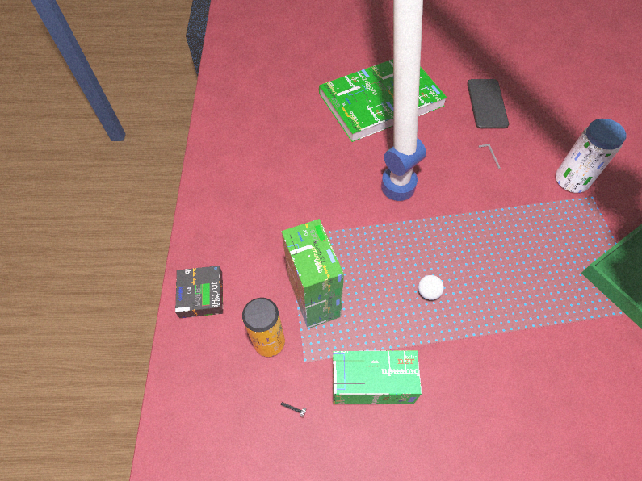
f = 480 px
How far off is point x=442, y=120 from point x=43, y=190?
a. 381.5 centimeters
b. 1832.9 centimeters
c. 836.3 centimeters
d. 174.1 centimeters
d
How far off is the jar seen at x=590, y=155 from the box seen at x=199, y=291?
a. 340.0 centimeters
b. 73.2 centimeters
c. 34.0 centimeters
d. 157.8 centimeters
b
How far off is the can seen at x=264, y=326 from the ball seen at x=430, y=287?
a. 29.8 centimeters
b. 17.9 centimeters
a
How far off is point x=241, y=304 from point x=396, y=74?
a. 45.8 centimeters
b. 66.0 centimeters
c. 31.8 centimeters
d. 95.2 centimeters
a
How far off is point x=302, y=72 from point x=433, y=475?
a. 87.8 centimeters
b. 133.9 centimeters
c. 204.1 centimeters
a
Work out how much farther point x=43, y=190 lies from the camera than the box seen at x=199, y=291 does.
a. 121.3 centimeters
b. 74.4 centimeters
a
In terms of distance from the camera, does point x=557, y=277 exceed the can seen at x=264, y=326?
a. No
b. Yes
b
